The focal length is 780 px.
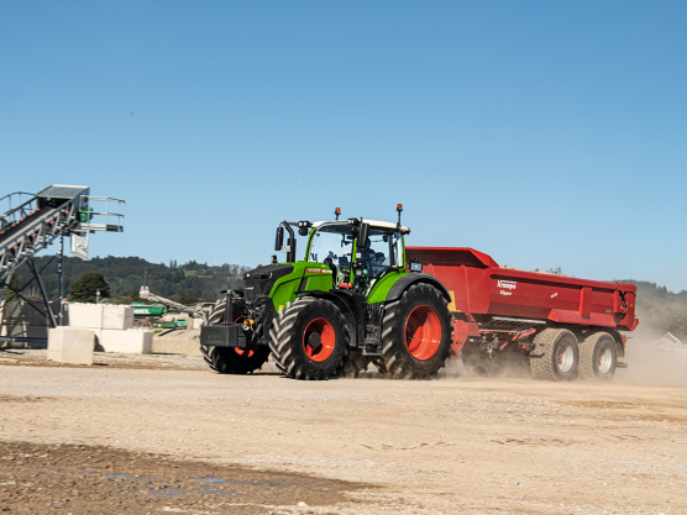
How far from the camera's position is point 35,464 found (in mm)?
5703

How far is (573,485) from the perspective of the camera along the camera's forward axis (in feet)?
19.0

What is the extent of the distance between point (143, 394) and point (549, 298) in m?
10.5

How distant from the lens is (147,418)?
8202 mm

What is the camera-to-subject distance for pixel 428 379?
598 inches

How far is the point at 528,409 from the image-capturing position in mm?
10552

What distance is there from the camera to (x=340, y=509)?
189 inches

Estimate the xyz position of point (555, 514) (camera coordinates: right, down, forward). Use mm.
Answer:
(1335, 1619, 4881)

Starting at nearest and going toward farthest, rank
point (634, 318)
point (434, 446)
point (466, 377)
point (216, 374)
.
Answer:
1. point (434, 446)
2. point (216, 374)
3. point (466, 377)
4. point (634, 318)

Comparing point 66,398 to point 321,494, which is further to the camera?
point 66,398

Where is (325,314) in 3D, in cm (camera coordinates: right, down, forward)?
(-30, 97, 1326)

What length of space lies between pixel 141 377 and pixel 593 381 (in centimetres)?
1062

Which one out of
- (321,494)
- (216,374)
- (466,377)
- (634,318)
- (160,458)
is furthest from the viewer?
(634,318)

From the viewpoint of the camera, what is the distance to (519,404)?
36.1ft

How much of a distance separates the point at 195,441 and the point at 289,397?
357cm

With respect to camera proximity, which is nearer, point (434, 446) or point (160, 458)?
point (160, 458)

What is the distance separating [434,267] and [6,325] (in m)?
16.7

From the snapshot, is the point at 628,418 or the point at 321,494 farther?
the point at 628,418

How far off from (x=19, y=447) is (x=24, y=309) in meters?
22.1

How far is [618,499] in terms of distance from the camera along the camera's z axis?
539 centimetres

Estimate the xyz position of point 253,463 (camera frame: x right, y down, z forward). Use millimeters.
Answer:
(-712, 1642, 6191)

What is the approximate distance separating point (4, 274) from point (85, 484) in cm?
2119

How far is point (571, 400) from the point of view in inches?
469
